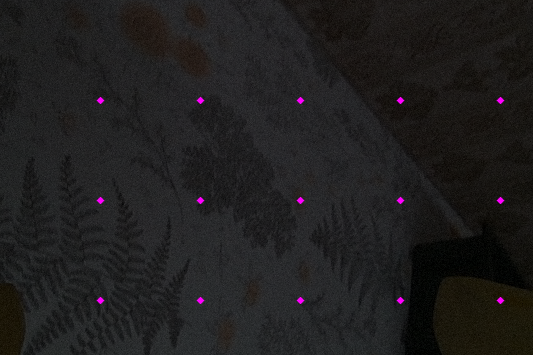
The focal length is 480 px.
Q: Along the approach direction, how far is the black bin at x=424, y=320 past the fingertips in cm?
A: 24.9 centimetres
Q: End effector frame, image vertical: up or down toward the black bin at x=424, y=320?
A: down
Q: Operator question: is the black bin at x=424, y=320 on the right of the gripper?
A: yes
